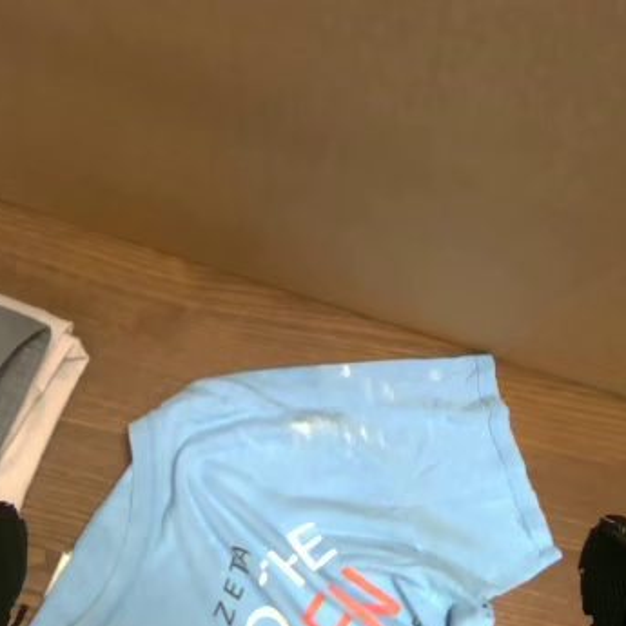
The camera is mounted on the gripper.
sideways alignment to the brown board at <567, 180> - 151 mm right
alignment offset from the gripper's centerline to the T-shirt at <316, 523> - 5 mm right / 255 mm down
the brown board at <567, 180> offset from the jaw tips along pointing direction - 278 mm
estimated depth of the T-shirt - 443 mm
